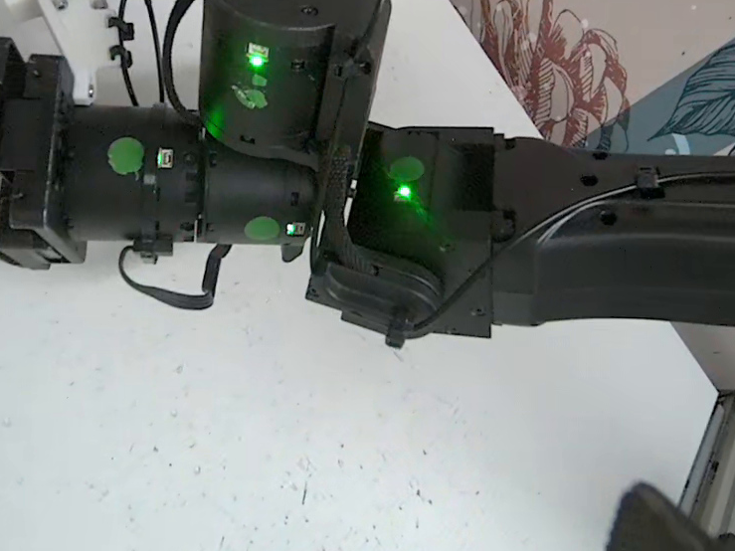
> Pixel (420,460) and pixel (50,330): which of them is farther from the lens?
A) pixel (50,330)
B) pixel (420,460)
B
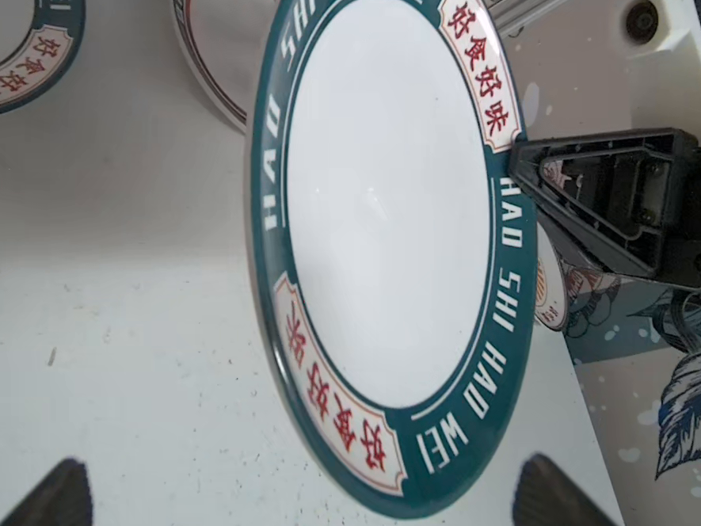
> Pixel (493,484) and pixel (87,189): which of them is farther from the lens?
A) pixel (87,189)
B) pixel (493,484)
B
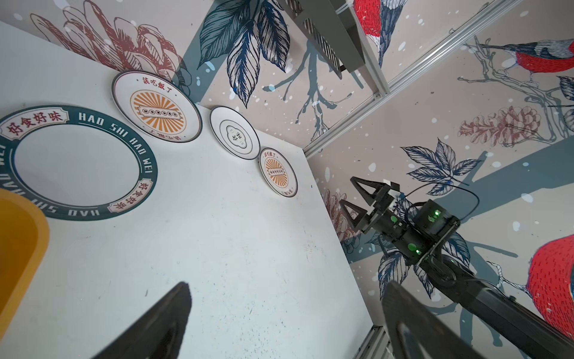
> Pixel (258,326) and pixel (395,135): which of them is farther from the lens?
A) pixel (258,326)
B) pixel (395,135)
B
